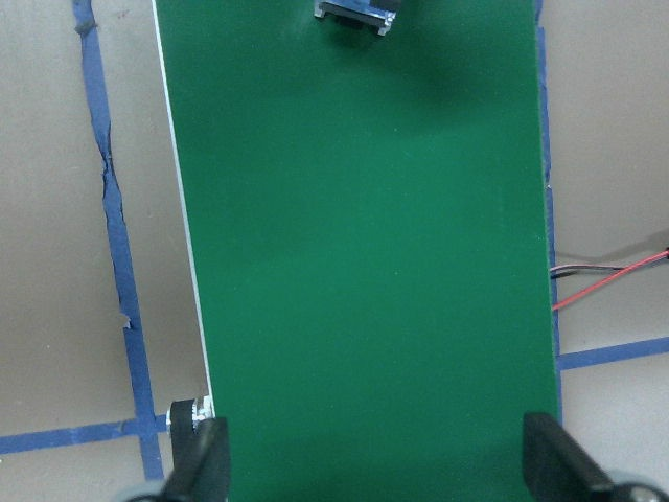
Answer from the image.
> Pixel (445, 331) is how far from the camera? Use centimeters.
20.7
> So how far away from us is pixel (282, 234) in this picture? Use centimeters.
19.5
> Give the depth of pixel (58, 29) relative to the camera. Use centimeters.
24.3
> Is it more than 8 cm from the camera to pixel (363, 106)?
Yes
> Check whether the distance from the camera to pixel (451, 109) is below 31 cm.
Yes
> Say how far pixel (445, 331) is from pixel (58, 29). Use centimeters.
24.0
